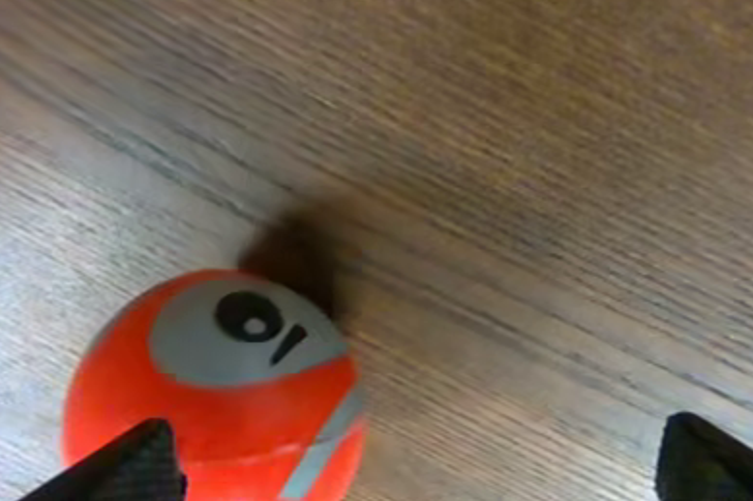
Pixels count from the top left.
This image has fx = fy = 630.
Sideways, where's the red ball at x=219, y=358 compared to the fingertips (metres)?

Lining my fingers up with the red ball takes a sideways move of 0.037m left.

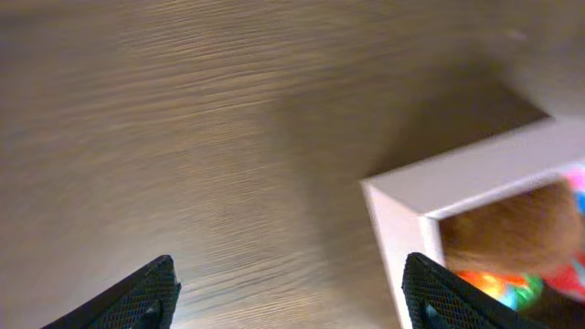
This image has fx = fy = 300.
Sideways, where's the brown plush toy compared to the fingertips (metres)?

Lining my fingers up with the brown plush toy takes a sideways move of 0.157m right.

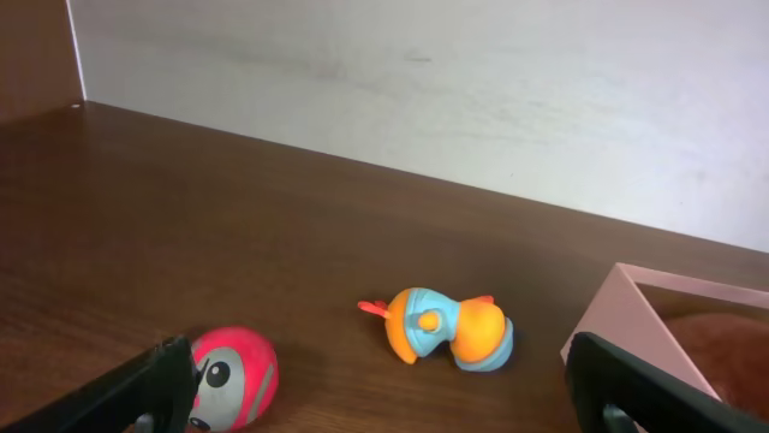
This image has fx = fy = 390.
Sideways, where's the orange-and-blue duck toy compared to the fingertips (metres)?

Lining my fingers up with the orange-and-blue duck toy takes a sideways move of 0.031m right.

